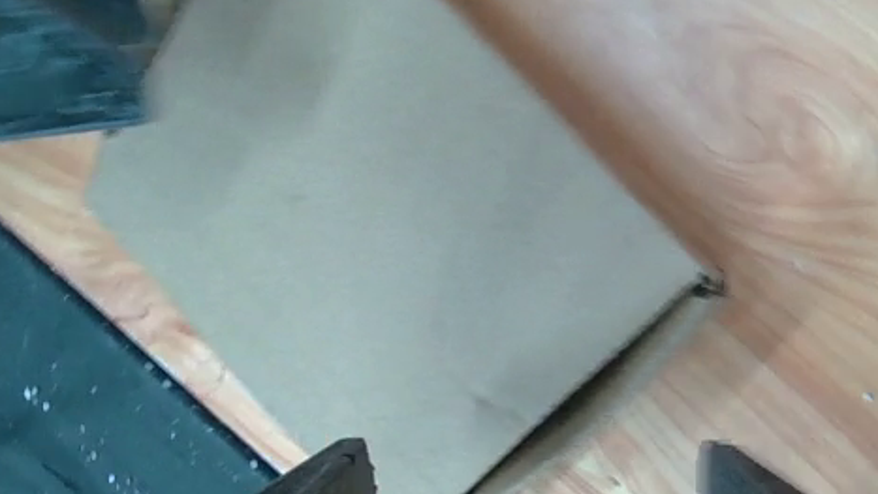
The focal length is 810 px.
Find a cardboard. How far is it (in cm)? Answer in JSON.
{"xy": [408, 258], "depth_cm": 17.8}
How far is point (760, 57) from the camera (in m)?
0.164
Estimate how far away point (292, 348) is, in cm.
19.6
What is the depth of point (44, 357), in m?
0.265
